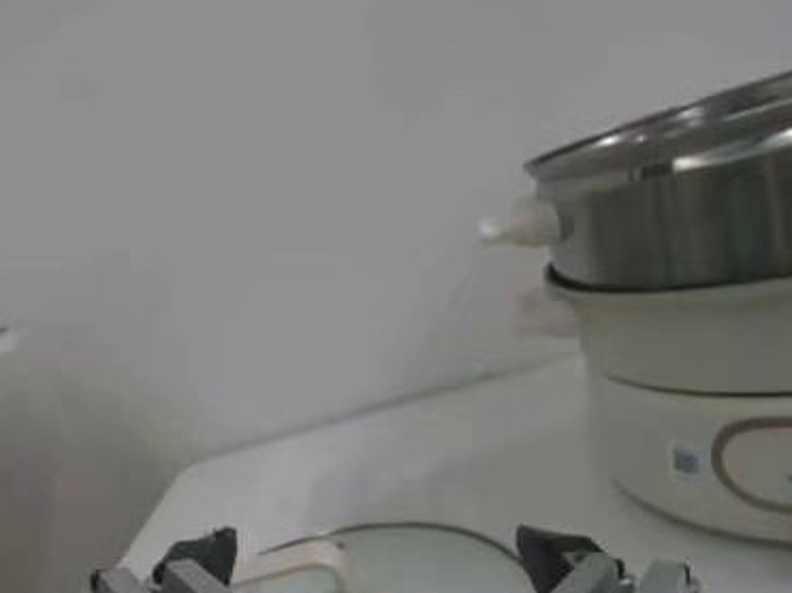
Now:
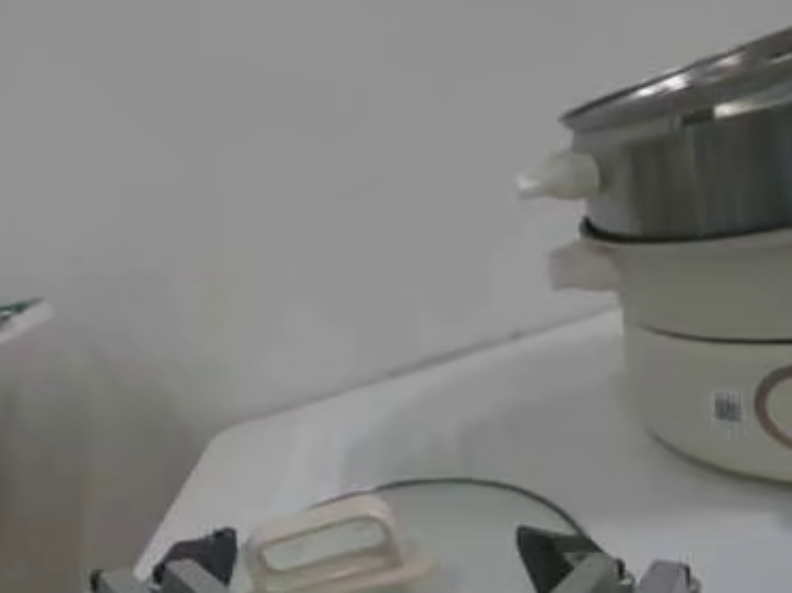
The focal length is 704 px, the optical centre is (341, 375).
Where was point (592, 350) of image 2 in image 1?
[561, 393]
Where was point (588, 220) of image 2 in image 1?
[551, 267]
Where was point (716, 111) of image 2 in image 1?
[674, 165]
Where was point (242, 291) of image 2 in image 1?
[213, 324]
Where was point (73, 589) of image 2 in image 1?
out of view
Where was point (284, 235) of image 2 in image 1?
[258, 270]
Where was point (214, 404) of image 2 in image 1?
[183, 437]
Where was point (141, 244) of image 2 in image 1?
[113, 275]
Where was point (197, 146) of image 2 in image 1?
[172, 179]
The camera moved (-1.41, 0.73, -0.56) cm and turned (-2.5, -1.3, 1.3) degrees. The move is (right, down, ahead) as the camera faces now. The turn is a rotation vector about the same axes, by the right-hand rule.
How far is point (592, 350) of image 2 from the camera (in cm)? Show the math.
Match in image 1: (561, 393)
Lens distortion: small
Corrected for the turn = (561, 393) rotated by (2.5, 1.3, -1.3) degrees = (579, 357)
Parallax in x = 579 - 592 = -13 px
Pixels from centre = 579 - 341 = 238 px
Depth = (focal length * move right - pixels from centre * move ahead) / parallax = (704 * (-1.41) - 238 * (-0.56)) / (-13) = (-992.64 - (-133.28)) / (-13) = -859.36 / (-13) = 66.1 cm
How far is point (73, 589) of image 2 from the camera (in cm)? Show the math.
Match in image 1: out of view, so can't triangulate
Depth by eye: about 92.5 cm
